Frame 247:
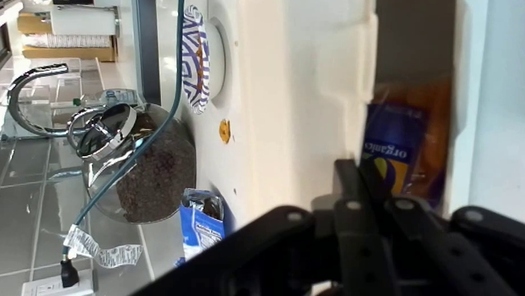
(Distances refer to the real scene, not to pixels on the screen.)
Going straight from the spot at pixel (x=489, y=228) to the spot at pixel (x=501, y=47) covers 5 inches.
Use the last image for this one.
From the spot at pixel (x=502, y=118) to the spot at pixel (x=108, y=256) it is 28 inches.
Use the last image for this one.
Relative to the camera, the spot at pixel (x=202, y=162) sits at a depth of 30 inches.
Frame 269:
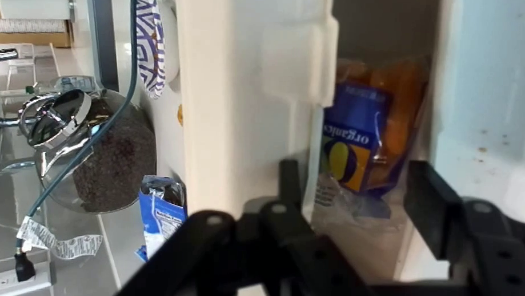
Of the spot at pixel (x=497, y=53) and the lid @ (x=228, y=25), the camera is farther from the spot at pixel (x=497, y=53).
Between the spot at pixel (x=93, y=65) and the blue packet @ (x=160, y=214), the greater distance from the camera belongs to the spot at pixel (x=93, y=65).
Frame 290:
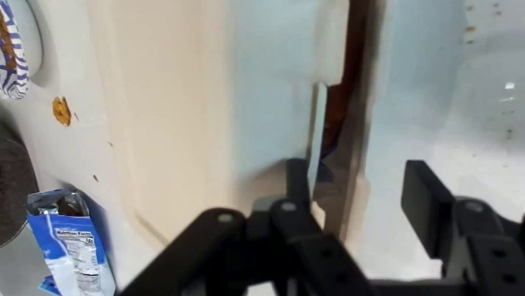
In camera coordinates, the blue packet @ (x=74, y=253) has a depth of 22 inches.
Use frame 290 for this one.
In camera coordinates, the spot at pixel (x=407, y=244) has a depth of 9 inches.
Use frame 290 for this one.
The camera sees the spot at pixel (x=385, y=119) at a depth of 8 inches.
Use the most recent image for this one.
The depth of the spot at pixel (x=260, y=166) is 7 inches.
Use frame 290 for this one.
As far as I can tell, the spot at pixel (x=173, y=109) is 8 inches from the camera.
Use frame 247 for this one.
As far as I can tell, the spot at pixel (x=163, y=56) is 39 inches from the camera.
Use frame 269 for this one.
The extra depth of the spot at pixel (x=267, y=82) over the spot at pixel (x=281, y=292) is 2 inches.
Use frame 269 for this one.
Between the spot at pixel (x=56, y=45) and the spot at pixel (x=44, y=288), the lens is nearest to the spot at pixel (x=44, y=288).
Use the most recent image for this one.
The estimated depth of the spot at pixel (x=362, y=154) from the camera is 9 inches.
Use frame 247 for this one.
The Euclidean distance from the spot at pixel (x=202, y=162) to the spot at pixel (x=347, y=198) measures 25 inches.
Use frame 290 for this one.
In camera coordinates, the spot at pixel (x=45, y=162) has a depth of 25 inches.
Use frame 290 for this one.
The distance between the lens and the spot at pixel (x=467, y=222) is 5 inches.
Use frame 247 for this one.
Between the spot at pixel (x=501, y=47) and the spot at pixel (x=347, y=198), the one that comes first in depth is the spot at pixel (x=347, y=198).
